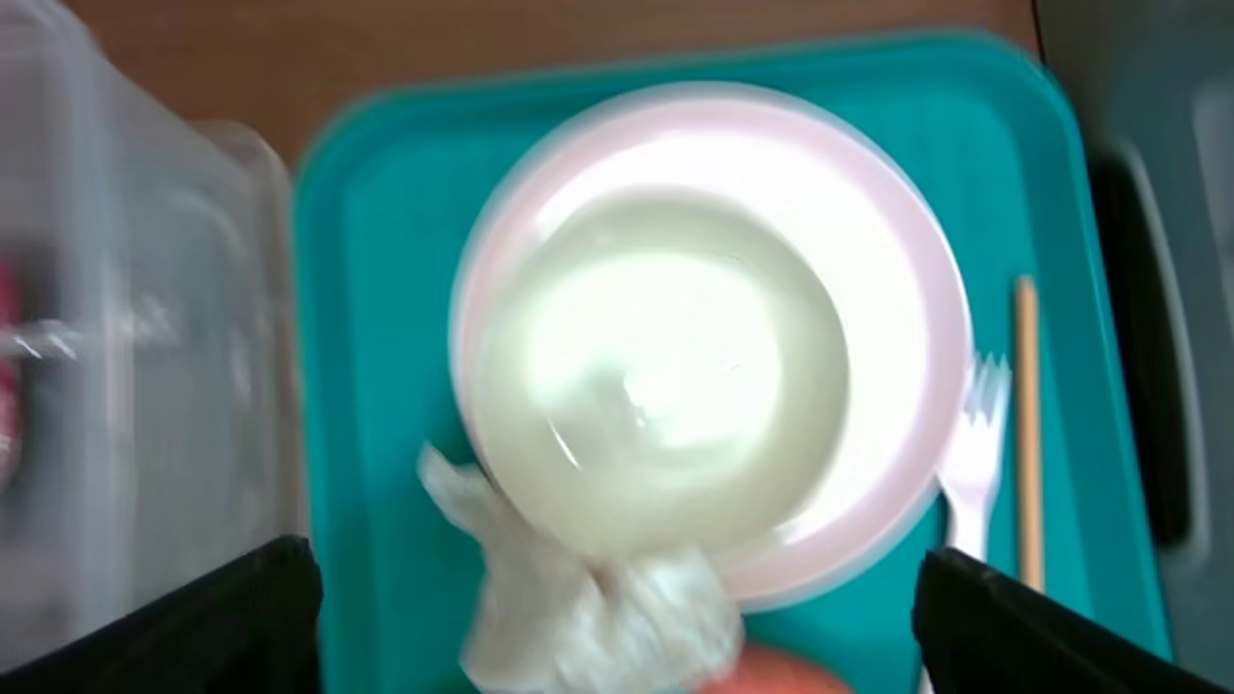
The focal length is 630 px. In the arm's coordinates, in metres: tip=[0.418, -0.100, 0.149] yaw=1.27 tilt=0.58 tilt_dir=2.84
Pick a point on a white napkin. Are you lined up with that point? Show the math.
White napkin: pixel (598, 627)
Spot straight below the gripper: (614, 485)
Gap right in the picture ≈ -0.004 m
Gap up in the picture ≈ -0.032 m
Picture right, in the arm's axes = (cos(yaw), sin(yaw)) = (cos(1.27), sin(1.27)) = (0.296, 0.955)
Picture up, in the arm's axes = (-sin(yaw), cos(yaw)) = (-0.955, 0.296)
Move = gap right × picture right + gap up × picture up = -0.004 × (0.296, 0.955) + (-0.032) × (-0.955, 0.296) = (0.029, -0.013) m
New position = tip + move = (0.418, -0.100) + (0.029, -0.013) = (0.447, -0.113) m
Length of the move = √(0.029² + (-0.013)²) = 0.032 m
Lined up (within 0.02 m)? 0.032 ≥ 0.02, so no
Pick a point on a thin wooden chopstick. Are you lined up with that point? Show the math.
Thin wooden chopstick: pixel (1026, 292)
Spot straight below the gripper: (614, 485)
Gap right in the picture ≈ 0.160 m
Gap up in the picture ≈ 0.075 m
Picture right, in the arm's axes = (cos(yaw), sin(yaw)) = (cos(1.27), sin(1.27)) = (0.296, 0.955)
Picture up, in the arm's axes = (-sin(yaw), cos(yaw)) = (-0.955, 0.296)
Move = gap right × picture right + gap up × picture up = 0.160 × (0.296, 0.955) + 0.075 × (-0.955, 0.296) = (-0.024, 0.175) m
New position = tip + move = (0.418, -0.100) + (-0.024, 0.175) = (0.394, 0.075) m
Length of the move = √((-0.024)² + 0.175²) = 0.177 m
Lined up (within 0.02 m)? 0.177 ≥ 0.02, so no
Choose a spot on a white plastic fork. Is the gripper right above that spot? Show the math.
White plastic fork: pixel (970, 469)
Spot straight below the gripper: (614, 485)
Gap right in the picture ≈ 0.134 m
Gap up in the picture ≈ 0.007 m
Picture right, in the arm's axes = (cos(yaw), sin(yaw)) = (cos(1.27), sin(1.27)) = (0.296, 0.955)
Picture up, in the arm's axes = (-sin(yaw), cos(yaw)) = (-0.955, 0.296)
Move = gap right × picture right + gap up × picture up = 0.134 × (0.296, 0.955) + 0.007 × (-0.955, 0.296) = (0.033, 0.130) m
New position = tip + move = (0.418, -0.100) + (0.033, 0.130) = (0.451, 0.030) m
Length of the move = √(0.033² + 0.130²) = 0.134 m
Lined up (within 0.02 m)? 0.134 ≥ 0.02, so no
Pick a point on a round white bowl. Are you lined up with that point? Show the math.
Round white bowl: pixel (725, 141)
Spot straight below the gripper: (614, 485)
Gap right in the picture ≈ 0.040 m
Gap up in the picture ≈ 0.128 m
Picture right, in the arm's axes = (cos(yaw), sin(yaw)) = (cos(1.27), sin(1.27)) = (0.296, 0.955)
Picture up, in the arm's axes = (-sin(yaw), cos(yaw)) = (-0.955, 0.296)
Move = gap right × picture right + gap up × picture up = 0.040 × (0.296, 0.955) + 0.128 × (-0.955, 0.296) = (-0.110, 0.076) m
New position = tip + move = (0.418, -0.100) + (-0.110, 0.076) = (0.308, -0.024) m
Length of the move = √((-0.110)² + 0.076²) = 0.134 m
Lined up (within 0.02 m)? 0.134 ≥ 0.02, so no
